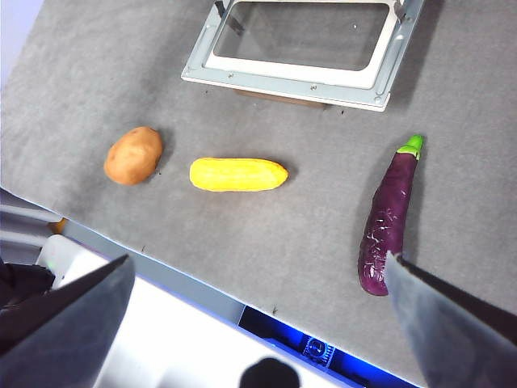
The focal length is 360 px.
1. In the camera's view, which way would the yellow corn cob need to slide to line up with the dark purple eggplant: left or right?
right
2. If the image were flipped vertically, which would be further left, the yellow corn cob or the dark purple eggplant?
the yellow corn cob
